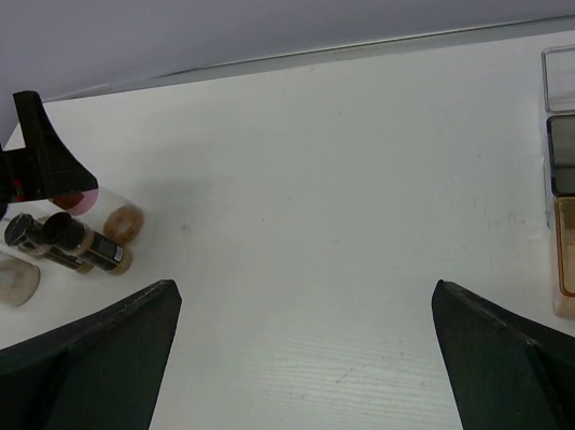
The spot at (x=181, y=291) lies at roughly 49.1cm from the camera.
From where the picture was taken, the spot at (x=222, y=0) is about 59.2cm away.
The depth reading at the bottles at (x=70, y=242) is 47.2cm.
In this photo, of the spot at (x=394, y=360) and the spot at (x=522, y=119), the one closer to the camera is the spot at (x=394, y=360).
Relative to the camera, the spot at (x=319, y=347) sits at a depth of 39.7cm.
